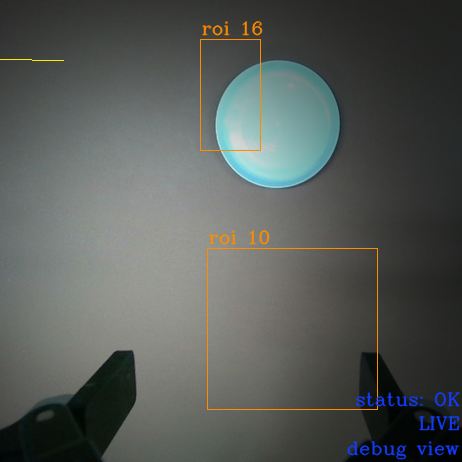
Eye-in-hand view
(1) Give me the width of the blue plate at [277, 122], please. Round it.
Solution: It measures about 0.19m.
